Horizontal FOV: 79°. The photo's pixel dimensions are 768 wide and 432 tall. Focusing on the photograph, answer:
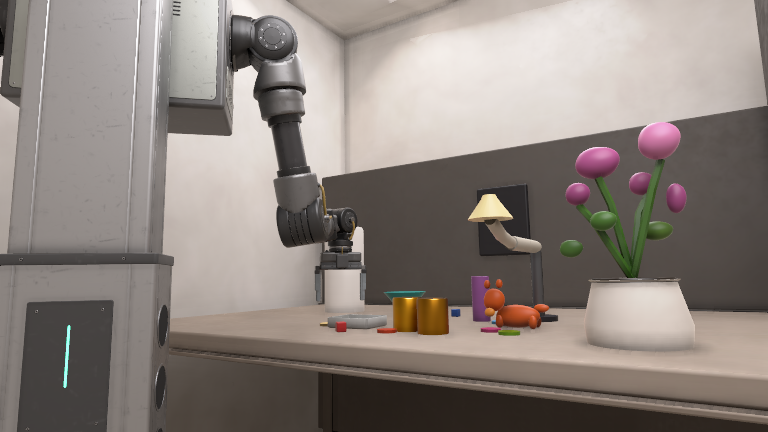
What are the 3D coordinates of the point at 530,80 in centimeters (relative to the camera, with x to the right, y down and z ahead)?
(76.7, -70.9, 244.8)

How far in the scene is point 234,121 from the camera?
2.291 metres

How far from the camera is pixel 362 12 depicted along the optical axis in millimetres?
2827

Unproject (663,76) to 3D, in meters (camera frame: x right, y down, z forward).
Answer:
(1.269, -0.633, 2.124)

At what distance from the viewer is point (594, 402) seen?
29.09 inches

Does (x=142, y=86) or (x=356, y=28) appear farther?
(x=356, y=28)

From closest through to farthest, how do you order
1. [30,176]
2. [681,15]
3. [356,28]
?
[30,176]
[681,15]
[356,28]

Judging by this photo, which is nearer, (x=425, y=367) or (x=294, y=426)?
(x=425, y=367)

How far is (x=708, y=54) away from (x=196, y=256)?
7.883ft

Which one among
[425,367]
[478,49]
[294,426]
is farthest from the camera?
[478,49]

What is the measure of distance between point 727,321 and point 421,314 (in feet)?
2.972

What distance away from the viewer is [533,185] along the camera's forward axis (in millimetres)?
2087

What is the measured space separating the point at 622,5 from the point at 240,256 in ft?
7.206

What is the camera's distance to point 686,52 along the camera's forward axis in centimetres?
208.5

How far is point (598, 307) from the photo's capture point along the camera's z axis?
933 mm

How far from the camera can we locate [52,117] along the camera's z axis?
2.225ft

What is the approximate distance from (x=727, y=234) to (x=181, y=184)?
7.057 feet

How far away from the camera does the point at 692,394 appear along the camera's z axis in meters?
0.690

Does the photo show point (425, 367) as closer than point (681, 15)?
Yes

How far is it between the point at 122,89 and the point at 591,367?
85.6cm

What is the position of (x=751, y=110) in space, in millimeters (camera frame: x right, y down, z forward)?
(1333, -383, 1698)

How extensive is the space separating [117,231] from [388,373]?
56.4 cm

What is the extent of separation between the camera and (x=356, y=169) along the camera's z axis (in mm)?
2991
